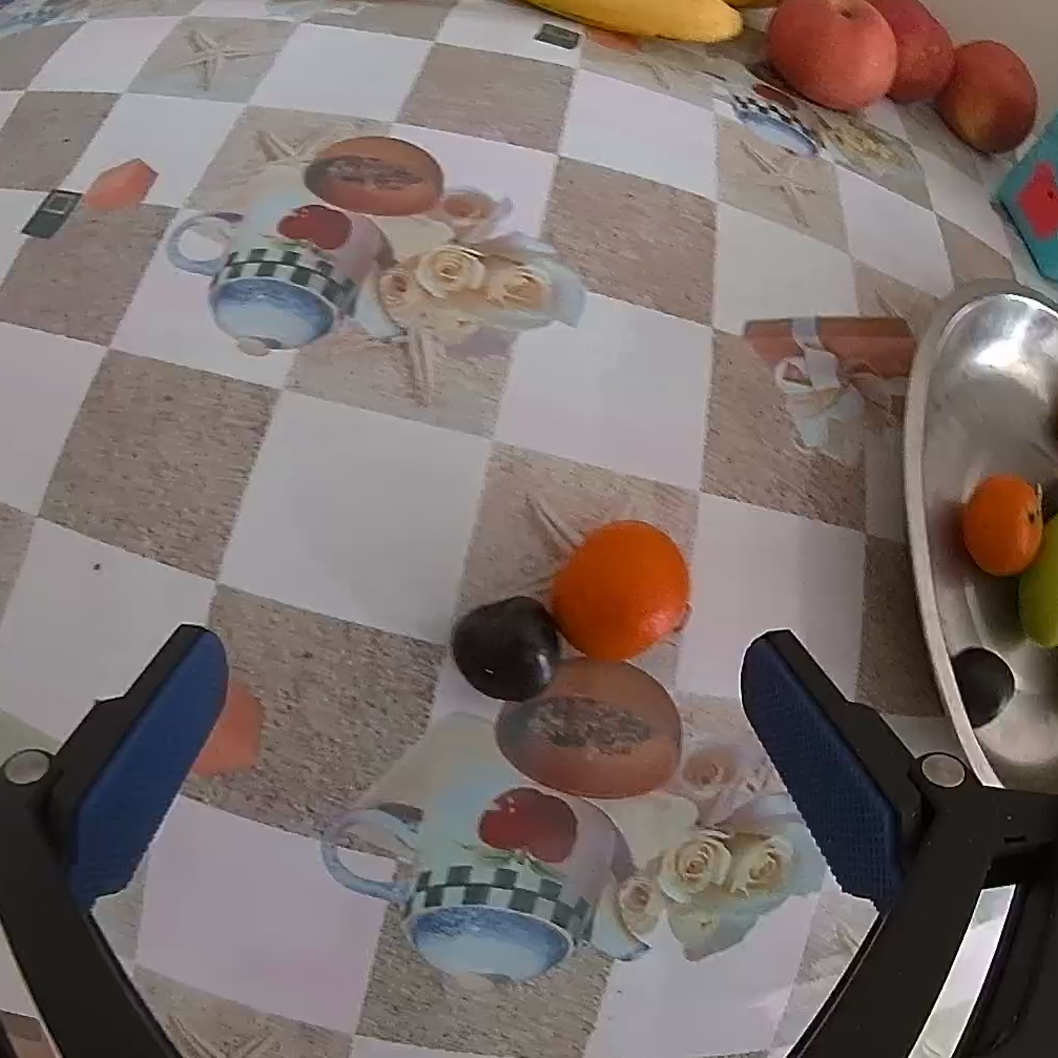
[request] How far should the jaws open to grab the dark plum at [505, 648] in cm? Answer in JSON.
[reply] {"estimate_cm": 2.7}
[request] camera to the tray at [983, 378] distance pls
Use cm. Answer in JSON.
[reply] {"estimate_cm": 22.2}
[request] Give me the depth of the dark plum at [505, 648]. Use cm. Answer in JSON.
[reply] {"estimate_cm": 15.2}
